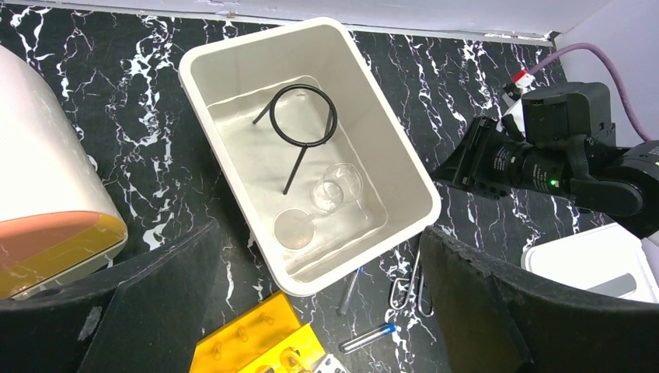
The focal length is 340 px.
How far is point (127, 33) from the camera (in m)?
0.495
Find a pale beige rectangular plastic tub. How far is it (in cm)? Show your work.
Position in the image: (234, 70)
Edges: (258, 33), (368, 261)
Size in the image = √((368 − 258)² + (261 − 33)²) = 253 px
True size ≈ 28.5 cm
Distance from the camera = focal length × true size ÷ size in the image = 340 × 28.5 ÷ 253 = 38.3 cm
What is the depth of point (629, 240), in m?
0.648
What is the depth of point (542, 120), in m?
0.342
